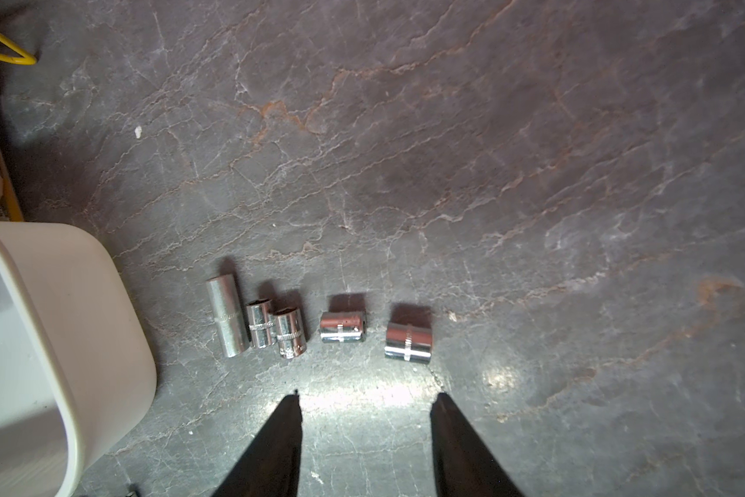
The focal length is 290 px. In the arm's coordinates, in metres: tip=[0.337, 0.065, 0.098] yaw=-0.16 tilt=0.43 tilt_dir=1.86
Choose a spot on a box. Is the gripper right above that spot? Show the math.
Box: pixel (85, 328)
Going straight down, the gripper lands at: (388, 334)
Offset right in the picture ≈ -0.175 m
Offset up in the picture ≈ -0.001 m
Picture right, in the arm's axes = (cos(yaw), sin(yaw)) = (cos(-0.16), sin(-0.16)) = (0.987, -0.159)
Picture up, in the arm's axes = (-sin(yaw), cos(yaw)) = (0.159, 0.987)
Move = offset right · picture right + offset up · picture up = -0.175 · (0.987, -0.159) + (-0.001) · (0.159, 0.987) = (-0.173, 0.027) m
Target = tip + move = (0.337, 0.065) + (-0.173, 0.027) = (0.164, 0.092) m
Length of the move = √((-0.173)² + 0.027²) = 0.175 m
Lined up (within 0.02 m)? 0.175 ≥ 0.02, so no
